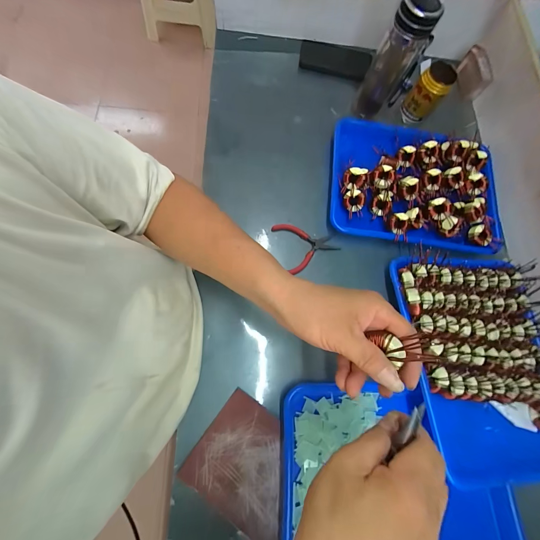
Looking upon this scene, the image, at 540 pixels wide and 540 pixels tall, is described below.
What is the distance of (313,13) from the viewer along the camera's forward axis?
1.916ft

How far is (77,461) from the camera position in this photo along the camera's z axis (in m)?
0.240

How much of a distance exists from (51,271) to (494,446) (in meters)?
0.586

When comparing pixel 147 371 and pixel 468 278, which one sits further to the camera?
pixel 468 278

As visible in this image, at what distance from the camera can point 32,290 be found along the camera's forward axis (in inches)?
7.39

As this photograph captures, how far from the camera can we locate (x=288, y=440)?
14.75 inches

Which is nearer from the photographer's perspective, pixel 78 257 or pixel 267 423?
pixel 78 257

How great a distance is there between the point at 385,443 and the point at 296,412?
0.625 ft

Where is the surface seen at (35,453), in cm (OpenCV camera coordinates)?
(-17.9, 14.0, 20.2)

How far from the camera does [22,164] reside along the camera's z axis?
0.179 m

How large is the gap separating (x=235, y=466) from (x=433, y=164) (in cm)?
62.8

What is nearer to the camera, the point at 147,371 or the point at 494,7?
the point at 147,371

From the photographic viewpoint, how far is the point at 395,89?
0.536m

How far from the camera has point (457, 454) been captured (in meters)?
0.360

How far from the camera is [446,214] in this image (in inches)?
18.90

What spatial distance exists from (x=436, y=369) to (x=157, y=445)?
0.389 metres

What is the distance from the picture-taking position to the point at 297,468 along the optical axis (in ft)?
1.232

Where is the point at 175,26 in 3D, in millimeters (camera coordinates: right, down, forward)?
(-591, -1527, 1660)

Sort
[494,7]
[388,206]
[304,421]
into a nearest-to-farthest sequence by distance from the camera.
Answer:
1. [304,421]
2. [388,206]
3. [494,7]

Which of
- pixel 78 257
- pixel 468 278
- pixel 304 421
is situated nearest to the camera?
pixel 78 257

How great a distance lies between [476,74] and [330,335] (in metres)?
0.759

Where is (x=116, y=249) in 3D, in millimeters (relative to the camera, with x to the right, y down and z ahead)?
(-155, -21, 269)

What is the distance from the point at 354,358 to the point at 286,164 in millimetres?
477
